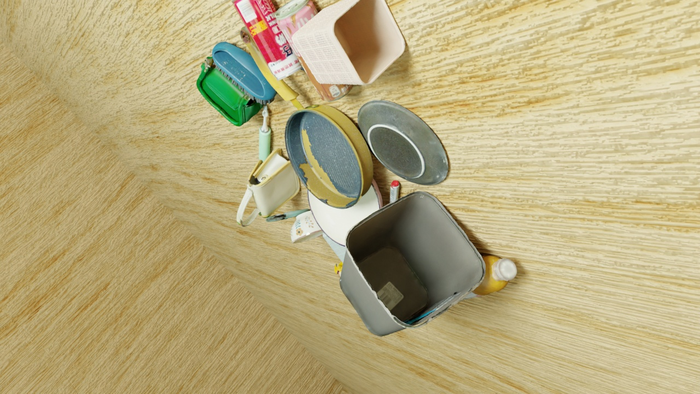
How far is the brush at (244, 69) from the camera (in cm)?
91.7
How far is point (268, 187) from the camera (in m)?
1.13
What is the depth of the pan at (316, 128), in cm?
88.2
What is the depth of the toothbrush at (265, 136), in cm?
112.3
